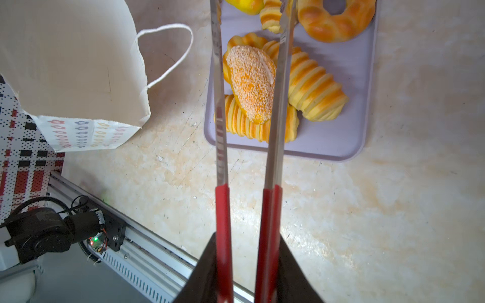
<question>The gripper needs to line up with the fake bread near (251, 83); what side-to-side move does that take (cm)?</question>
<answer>For the fake bread near (251, 83): 1.0 centimetres to the right.</answer>
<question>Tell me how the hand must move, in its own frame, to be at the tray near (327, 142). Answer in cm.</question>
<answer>The hand-frame displacement from the fingertips to the tray near (327, 142) is 12.6 centimetres to the right, 2.0 centimetres down and 16.9 centimetres forward.</answer>
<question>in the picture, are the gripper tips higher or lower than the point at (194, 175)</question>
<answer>In the picture, the gripper tips appear lower than the point at (194, 175).</answer>
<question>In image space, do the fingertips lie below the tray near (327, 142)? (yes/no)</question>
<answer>Yes.</answer>
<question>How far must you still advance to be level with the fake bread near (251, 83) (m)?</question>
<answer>Roughly 0.160 metres ahead of the tips.</answer>
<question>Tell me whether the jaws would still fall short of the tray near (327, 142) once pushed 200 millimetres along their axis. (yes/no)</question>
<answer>no</answer>
